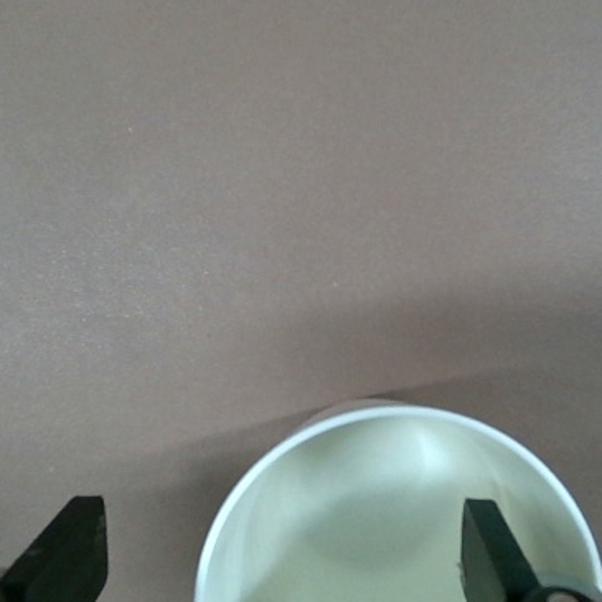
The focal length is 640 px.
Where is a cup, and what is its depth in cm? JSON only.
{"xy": [330, 576], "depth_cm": 18.9}
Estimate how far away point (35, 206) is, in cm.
20.4
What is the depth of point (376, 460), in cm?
19.8
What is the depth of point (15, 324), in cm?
20.3
